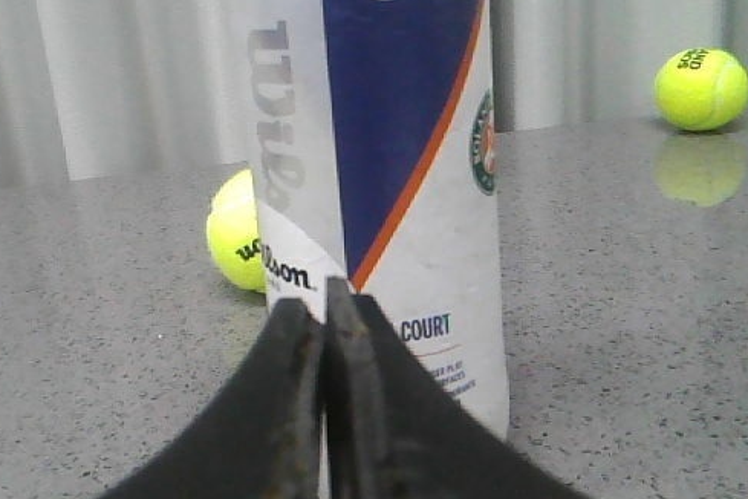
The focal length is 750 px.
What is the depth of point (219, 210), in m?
0.385
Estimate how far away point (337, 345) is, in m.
0.106
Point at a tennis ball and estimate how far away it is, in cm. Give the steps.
Pixel: (702, 89)
Edges: (702, 48), (702, 130)
Span in the image = 130 - 48 = 82 px
Actual span ≈ 6.4 cm
Depth = focal length · actual span / span in the image = 750 · 6.4 / 82 = 58.5 cm
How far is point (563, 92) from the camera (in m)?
0.678
